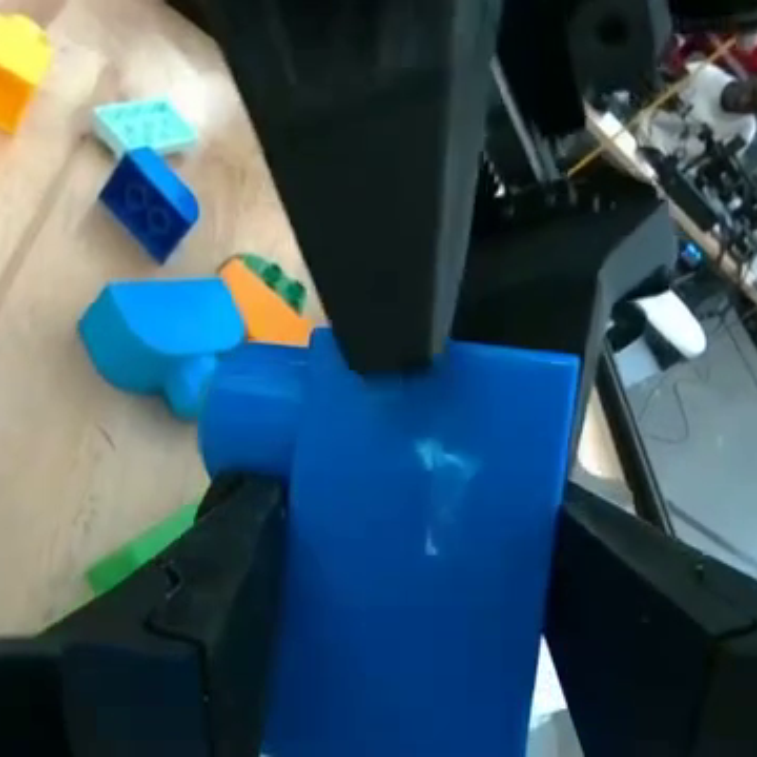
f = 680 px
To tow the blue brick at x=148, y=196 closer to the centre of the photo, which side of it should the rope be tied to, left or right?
Right

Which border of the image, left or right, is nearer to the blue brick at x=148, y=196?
Left

